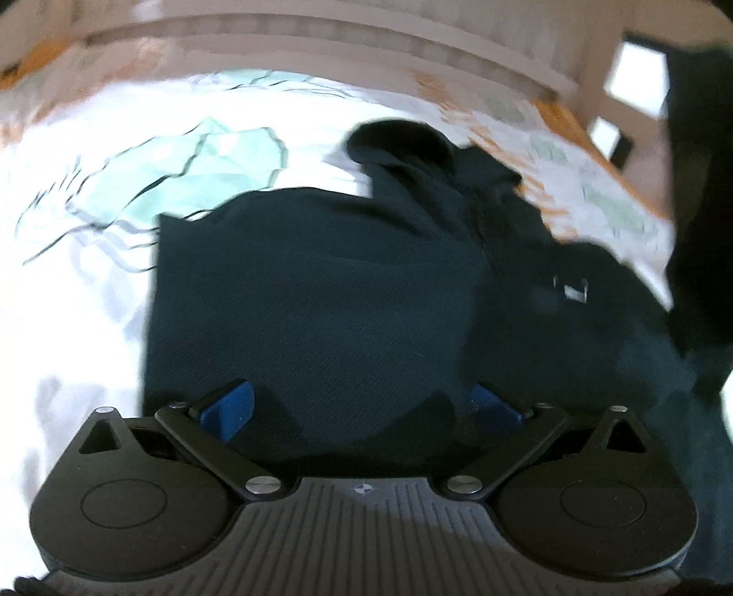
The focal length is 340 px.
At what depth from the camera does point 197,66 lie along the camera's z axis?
622mm

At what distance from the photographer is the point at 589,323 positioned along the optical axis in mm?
222

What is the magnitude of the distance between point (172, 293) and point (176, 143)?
26.5 cm

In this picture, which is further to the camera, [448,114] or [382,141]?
[448,114]

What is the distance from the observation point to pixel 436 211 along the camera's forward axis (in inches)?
10.12

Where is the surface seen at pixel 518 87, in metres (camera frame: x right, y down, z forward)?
(0.529, -0.747, 0.893)

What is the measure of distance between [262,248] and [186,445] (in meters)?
0.13

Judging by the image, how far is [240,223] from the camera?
0.20m

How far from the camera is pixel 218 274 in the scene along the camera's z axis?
0.17 metres

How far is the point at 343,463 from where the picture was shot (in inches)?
4.87

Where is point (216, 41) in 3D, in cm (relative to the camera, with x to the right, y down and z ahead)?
(-43.9, -79.3, 71.2)

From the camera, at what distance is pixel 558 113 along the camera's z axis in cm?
80.5

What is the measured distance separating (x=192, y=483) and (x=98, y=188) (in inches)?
12.72

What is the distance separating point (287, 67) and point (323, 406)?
0.81 meters

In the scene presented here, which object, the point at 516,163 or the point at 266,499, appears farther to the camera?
the point at 516,163

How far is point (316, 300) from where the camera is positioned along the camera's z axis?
16.9 cm

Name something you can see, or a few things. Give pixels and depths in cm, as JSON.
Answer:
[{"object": "bed", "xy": [82, 284], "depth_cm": 14.9}, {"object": "dark hoodie", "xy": [320, 293], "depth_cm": 17.3}, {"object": "tiny round emblem", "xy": [361, 489], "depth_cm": 6.0}]

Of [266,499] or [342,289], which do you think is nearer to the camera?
[266,499]
